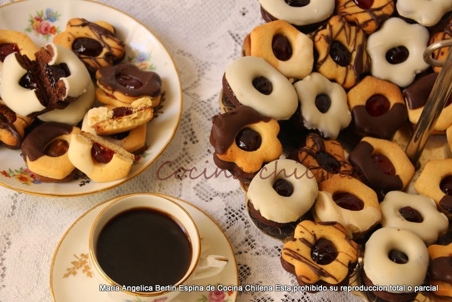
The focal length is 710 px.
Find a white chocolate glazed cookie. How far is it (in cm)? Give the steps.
Pixel: (256, 98)
Endpoints: (230, 64), (294, 112)
Size in the image = sqrt((294 - 230)^2 + (112 - 64)^2) = 80 px
Actual size ≈ 5.5 cm
Distance from the camera = focal length * actual size / size in the image = 710 * 5.5 / 80 = 48.8 cm
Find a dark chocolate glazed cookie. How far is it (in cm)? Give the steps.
Pixel: (244, 141)
Endpoints: (211, 132), (282, 150)
Size in the image = sqrt((282 - 211)^2 + (150 - 132)^2) = 73 px
Actual size ≈ 4.8 cm
Distance from the camera = focal length * actual size / size in the image = 710 * 4.8 / 73 = 46.7 cm
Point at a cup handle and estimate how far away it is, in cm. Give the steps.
Pixel: (210, 266)
Endpoints: (192, 277), (226, 258)
Size in the image = sqrt((226 - 192)^2 + (277 - 258)^2) = 39 px
Actual size ≈ 2.6 cm
Distance from the camera = focal length * actual size / size in the image = 710 * 2.6 / 39 = 47.3 cm
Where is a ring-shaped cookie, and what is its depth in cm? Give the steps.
Pixel: (305, 246)
Endpoints: (281, 254), (357, 253)
Size in the image = sqrt((357 - 281)^2 + (254 - 253)^2) = 76 px
Actual size ≈ 4.7 cm
Distance from the camera = focal length * actual size / size in the image = 710 * 4.7 / 76 = 43.9 cm
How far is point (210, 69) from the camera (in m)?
0.616
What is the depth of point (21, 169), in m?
0.522
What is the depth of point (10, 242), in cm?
51.6
